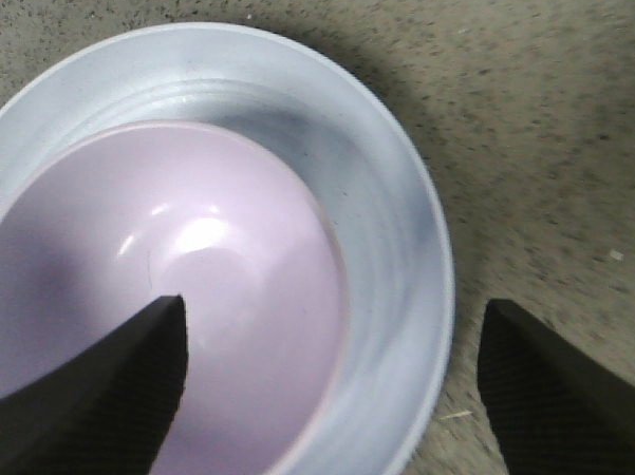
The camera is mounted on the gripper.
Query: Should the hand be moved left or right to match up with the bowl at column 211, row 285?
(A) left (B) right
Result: (A)
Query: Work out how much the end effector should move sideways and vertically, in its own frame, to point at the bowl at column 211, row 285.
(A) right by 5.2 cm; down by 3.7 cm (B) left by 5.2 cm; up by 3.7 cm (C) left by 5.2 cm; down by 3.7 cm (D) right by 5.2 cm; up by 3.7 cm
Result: (C)
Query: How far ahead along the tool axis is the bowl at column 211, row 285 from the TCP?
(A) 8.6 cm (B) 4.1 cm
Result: (A)
